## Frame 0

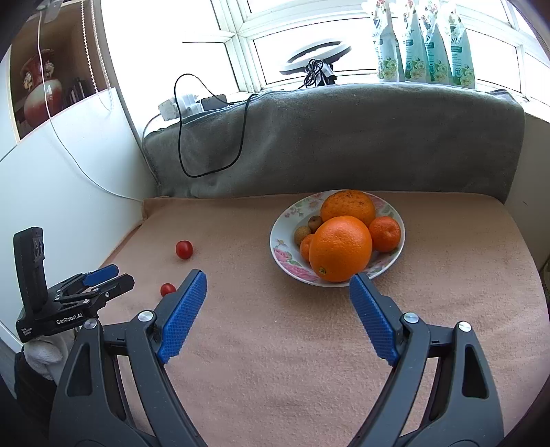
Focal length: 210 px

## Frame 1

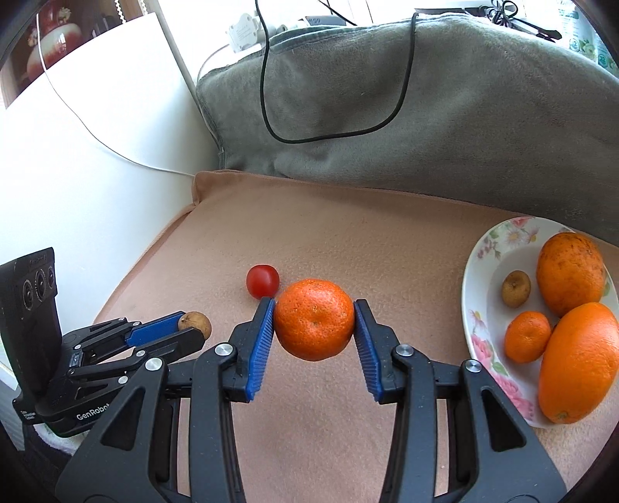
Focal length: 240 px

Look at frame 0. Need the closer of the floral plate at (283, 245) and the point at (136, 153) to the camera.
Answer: The floral plate at (283, 245).
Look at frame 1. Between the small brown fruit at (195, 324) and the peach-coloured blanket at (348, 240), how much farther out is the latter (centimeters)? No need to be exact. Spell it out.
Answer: Eight centimetres.
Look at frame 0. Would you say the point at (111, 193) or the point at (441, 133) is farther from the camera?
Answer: The point at (111, 193).
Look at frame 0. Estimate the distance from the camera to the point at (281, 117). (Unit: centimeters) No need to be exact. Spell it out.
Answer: Twenty-nine centimetres.
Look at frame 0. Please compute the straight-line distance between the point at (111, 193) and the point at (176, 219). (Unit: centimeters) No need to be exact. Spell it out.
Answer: Twenty centimetres.
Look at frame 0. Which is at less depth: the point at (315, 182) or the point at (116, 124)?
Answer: The point at (315, 182).
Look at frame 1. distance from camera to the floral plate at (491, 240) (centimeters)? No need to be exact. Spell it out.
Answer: Fifteen centimetres.
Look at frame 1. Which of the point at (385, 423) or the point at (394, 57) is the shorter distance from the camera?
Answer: The point at (385, 423).
